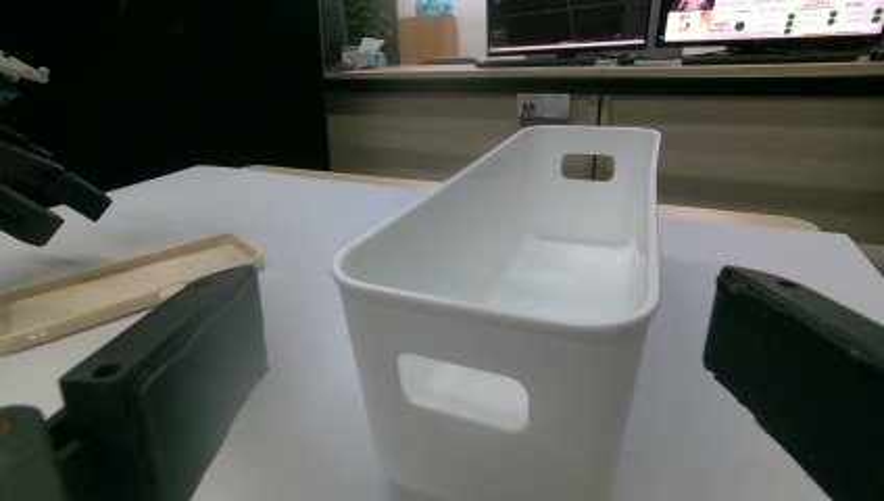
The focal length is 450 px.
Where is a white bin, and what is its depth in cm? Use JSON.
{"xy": [499, 287], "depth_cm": 31.8}
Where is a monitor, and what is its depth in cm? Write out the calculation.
Pixel: (566, 28)
Edges: (488, 29), (647, 29)
Size in pixels = 647 − 488 = 159 px
Actual size ≈ 58.5 cm
Depth = focal length × actual size / size in pixels = 450 × 58.5 / 159 = 165.6 cm
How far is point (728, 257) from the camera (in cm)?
35.3
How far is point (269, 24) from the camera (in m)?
1.395
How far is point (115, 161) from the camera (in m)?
1.396
